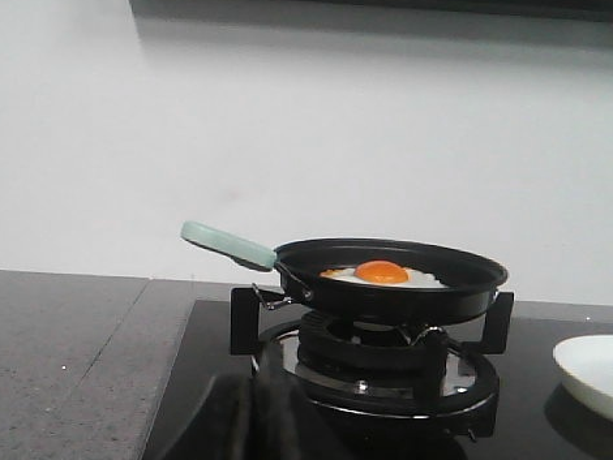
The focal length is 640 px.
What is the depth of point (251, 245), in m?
0.391
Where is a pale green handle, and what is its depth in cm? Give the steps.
Position in the image: (227, 244)
Edge pixels: (182, 230), (274, 263)
Span in pixels = sqrt((274 - 182)^2 + (263 - 230)^2) = 98 px
Real span ≈ 6.1 cm
Depth = focal length * real span / span in pixels = 640 * 6.1 / 98 = 39.8 cm
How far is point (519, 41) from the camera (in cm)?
68.1
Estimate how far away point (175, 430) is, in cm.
37.2
